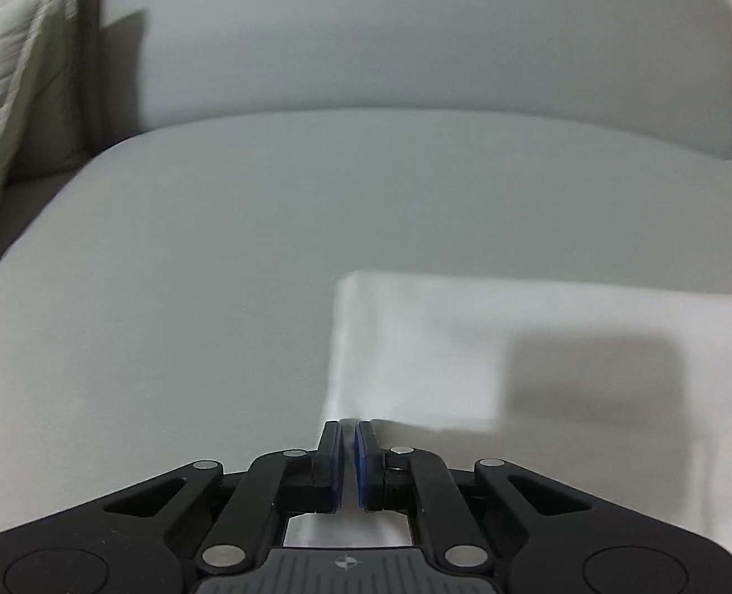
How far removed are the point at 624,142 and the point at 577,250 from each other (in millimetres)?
244

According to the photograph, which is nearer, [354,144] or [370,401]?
[370,401]

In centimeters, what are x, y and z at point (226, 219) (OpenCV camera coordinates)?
(-10.2, -5.8, 28.8)

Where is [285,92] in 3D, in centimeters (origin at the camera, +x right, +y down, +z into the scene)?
(-9.1, -24.1, 43.3)

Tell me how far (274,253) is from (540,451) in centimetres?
19.1

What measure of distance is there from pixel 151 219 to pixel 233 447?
22.2cm

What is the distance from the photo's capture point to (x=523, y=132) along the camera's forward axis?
0.372 meters

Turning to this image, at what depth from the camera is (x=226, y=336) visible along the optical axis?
212 mm

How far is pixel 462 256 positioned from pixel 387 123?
8.05 inches

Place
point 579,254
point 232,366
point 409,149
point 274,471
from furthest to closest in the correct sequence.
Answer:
point 409,149, point 579,254, point 232,366, point 274,471

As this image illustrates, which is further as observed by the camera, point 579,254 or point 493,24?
point 493,24

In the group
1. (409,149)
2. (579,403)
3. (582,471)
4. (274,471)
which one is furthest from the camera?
(409,149)

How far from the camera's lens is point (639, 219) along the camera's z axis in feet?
0.908

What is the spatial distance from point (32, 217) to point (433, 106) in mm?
469

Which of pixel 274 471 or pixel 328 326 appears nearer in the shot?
pixel 274 471

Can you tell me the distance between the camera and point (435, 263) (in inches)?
9.56

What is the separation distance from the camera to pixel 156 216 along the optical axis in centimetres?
30.3

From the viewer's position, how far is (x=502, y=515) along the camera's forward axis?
0.073m

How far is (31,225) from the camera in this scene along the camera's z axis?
336mm

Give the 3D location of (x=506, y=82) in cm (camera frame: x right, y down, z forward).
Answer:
(15.6, -24.2, 39.8)

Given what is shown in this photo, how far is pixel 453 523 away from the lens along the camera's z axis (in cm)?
6.6

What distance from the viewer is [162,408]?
18.1 cm

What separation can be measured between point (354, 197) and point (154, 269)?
0.493ft
